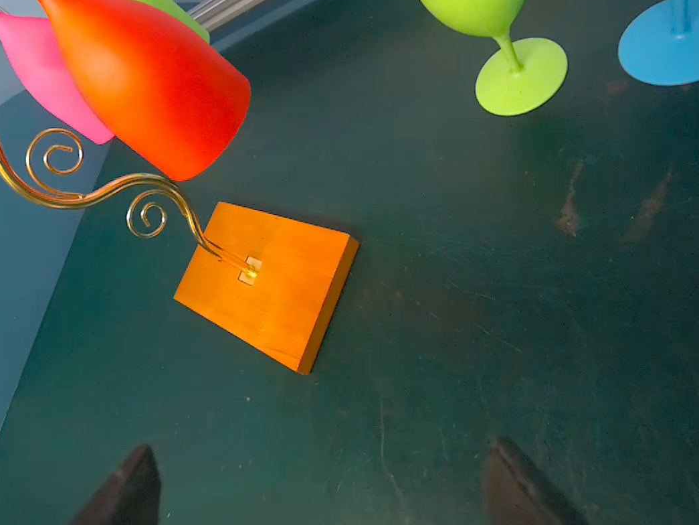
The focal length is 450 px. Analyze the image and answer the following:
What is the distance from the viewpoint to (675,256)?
0.292 m

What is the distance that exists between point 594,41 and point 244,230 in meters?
0.364

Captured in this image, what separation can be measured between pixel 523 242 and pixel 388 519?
20.4 centimetres

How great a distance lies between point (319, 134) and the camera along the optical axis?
0.508 metres

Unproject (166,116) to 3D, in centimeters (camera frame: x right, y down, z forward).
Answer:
(-10.8, -8.1, 24.9)

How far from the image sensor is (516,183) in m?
0.360

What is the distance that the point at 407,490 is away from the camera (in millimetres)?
331

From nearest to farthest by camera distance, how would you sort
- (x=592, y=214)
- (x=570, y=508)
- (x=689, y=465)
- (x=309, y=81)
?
(x=570, y=508) → (x=689, y=465) → (x=592, y=214) → (x=309, y=81)

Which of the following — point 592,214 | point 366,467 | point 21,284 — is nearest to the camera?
point 592,214

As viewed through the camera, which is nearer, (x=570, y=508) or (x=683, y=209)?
(x=570, y=508)

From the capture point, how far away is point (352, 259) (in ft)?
1.382

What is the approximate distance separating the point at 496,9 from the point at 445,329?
8.37 inches

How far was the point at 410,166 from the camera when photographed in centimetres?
42.3

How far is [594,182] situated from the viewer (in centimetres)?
33.0

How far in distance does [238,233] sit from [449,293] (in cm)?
24.7

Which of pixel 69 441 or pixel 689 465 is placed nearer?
pixel 689 465

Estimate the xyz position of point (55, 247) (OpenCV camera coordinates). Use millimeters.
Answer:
(-553, -29, 804)

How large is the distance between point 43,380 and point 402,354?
23.11 inches

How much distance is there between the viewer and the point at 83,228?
77.1cm

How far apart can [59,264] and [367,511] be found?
0.745 metres

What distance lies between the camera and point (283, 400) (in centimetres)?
41.1

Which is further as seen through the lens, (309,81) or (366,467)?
(309,81)

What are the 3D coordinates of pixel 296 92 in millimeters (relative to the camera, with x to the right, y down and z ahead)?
(-70, -208, 560)
